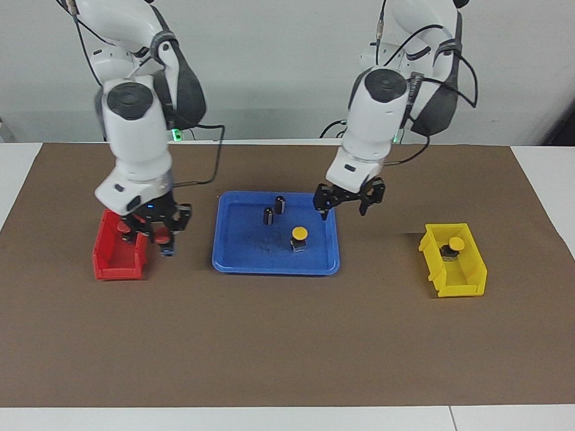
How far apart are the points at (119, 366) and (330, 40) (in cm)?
148.9
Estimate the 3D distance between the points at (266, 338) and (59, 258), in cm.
58.9
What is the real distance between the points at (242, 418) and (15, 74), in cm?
178.0
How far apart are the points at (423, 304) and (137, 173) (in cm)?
74.6
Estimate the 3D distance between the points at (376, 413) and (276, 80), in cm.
146.8
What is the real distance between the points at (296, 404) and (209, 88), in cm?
145.9
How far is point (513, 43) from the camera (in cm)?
165.5
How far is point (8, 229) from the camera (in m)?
1.027
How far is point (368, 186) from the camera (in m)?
0.730
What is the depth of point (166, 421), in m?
0.765
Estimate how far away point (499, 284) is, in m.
0.962
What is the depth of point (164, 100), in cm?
60.7
